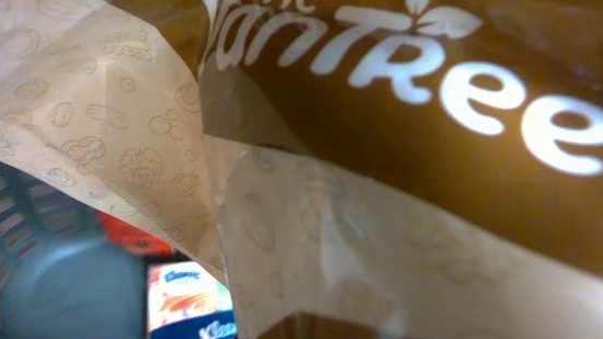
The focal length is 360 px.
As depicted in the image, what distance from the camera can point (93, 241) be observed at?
318mm

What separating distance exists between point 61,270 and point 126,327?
74 mm

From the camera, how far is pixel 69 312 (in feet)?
0.973

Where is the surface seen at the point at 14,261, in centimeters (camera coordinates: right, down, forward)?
(-22.5, 7.2, 27.6)

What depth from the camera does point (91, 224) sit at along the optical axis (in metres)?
0.309

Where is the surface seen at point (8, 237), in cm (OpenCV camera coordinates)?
(-21.7, 5.0, 26.0)

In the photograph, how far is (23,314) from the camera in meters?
0.279

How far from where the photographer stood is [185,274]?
0.307 m

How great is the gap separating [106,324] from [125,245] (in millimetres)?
67

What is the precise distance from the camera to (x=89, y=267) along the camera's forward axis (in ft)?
1.026

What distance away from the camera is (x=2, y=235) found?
0.835 ft

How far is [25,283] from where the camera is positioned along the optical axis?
0.938 ft

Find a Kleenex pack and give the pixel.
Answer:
(190, 307)
